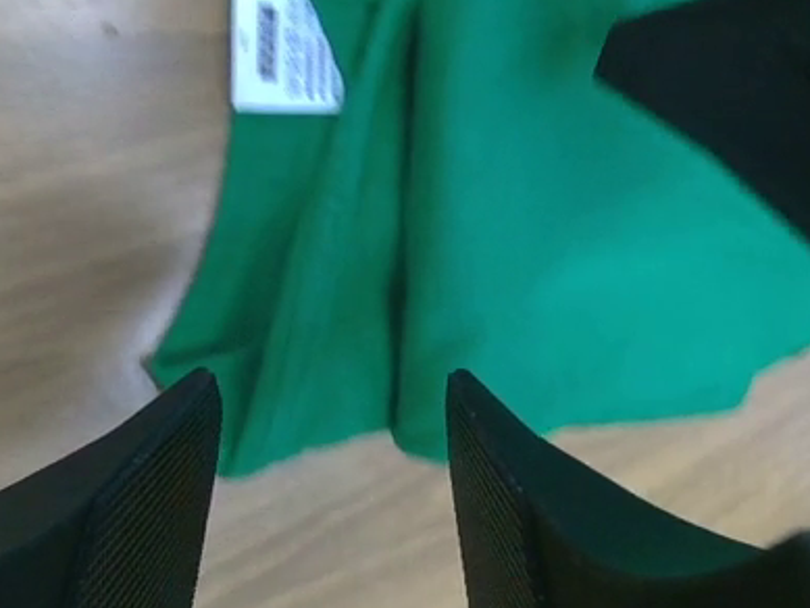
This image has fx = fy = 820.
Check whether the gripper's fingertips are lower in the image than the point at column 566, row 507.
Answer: no
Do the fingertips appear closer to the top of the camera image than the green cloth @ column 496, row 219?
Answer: no
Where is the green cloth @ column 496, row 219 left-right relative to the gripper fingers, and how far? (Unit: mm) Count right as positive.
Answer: 40
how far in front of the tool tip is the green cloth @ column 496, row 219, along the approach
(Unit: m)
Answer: 0.063
